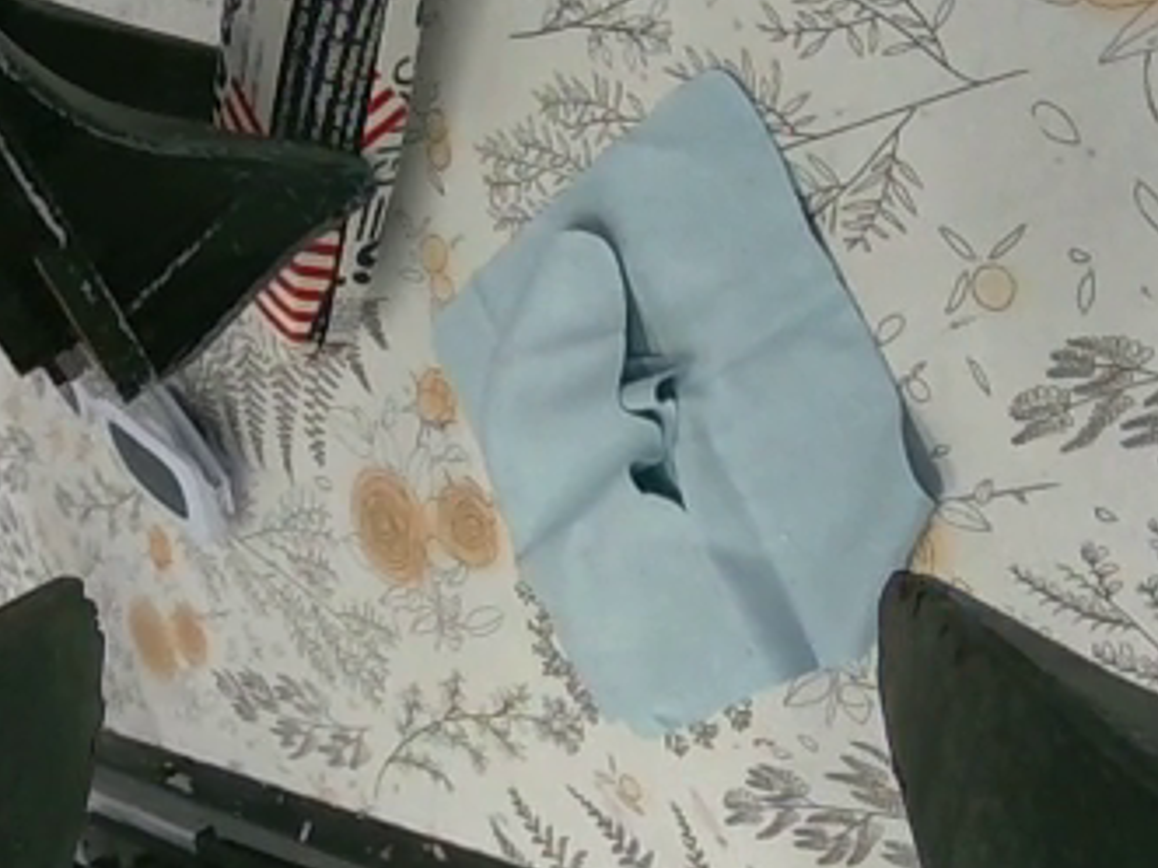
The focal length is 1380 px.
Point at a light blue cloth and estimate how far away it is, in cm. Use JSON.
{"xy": [676, 386], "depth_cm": 33.0}
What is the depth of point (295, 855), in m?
0.578
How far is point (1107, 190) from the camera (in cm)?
24.6
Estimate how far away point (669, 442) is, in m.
0.336
